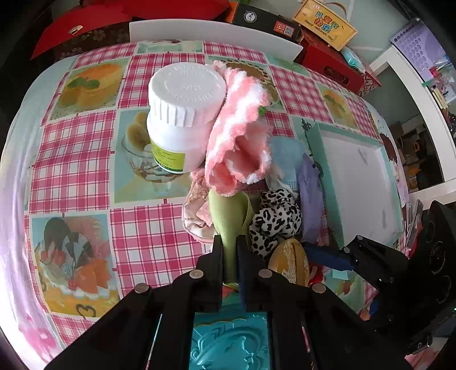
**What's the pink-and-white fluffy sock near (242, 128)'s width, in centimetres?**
3.6

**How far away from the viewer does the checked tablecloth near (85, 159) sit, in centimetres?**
14.1

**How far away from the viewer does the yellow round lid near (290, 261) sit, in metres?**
0.116

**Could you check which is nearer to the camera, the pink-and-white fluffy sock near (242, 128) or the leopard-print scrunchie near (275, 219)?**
pink-and-white fluffy sock

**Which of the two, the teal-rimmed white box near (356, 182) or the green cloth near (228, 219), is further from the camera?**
teal-rimmed white box

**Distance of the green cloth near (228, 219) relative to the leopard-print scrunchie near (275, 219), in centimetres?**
3.8

